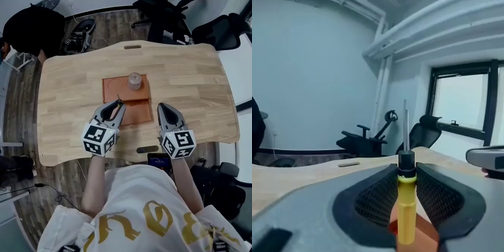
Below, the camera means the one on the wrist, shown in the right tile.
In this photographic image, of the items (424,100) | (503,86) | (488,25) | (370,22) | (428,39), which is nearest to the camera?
(488,25)

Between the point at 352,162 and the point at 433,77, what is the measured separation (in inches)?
62.41

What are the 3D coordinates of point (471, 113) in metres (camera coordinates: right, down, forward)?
(1.126, -0.123, 1.065)

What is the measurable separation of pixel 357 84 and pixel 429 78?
50.81 inches

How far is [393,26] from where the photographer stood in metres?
1.789

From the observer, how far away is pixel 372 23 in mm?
1808

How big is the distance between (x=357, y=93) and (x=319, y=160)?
134.5cm

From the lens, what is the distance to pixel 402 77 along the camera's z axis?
5.638ft

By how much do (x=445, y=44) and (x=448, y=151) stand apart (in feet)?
4.728

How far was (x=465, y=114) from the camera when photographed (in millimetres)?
1134

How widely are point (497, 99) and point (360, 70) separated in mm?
2194

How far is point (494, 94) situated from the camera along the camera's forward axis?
75.4 cm

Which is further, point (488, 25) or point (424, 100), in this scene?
point (424, 100)

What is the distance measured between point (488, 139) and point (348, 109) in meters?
2.140

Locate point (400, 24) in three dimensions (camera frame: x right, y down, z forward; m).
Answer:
(0.205, -1.171, 0.967)

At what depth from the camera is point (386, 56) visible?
1796 mm

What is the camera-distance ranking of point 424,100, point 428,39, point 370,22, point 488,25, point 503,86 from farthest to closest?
point 370,22, point 424,100, point 428,39, point 503,86, point 488,25

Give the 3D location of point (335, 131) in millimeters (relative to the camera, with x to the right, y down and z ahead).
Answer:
(-767, 116, 2056)

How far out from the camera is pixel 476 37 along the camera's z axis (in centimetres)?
68.2

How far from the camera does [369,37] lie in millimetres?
1881

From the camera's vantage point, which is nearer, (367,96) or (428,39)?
(428,39)

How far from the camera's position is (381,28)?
1514mm

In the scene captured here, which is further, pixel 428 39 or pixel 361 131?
pixel 361 131
